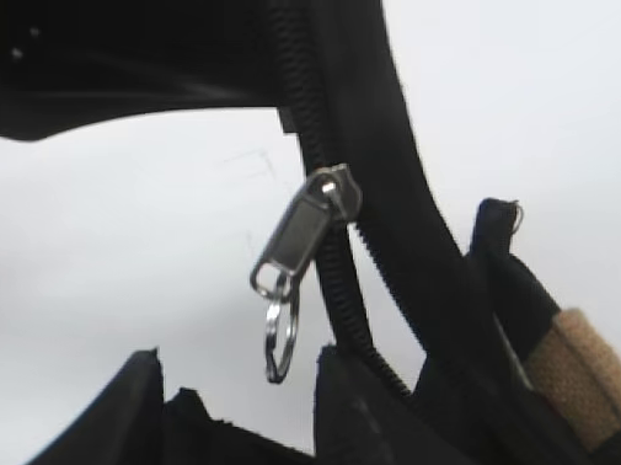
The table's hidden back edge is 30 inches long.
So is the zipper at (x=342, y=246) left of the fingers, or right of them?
right

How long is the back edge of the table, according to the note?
30 inches

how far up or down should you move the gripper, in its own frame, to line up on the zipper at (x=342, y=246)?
up 2.9 cm

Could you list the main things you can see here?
Black fabric item, zipper with metal pull, dark gripper parts, tan band, pale surface

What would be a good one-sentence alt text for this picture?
A silver zipper pull with a small ring hangs from a black item against a pale background.

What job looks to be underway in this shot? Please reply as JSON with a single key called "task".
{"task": "handling a zipper on a black item, perhaps to open or close it"}

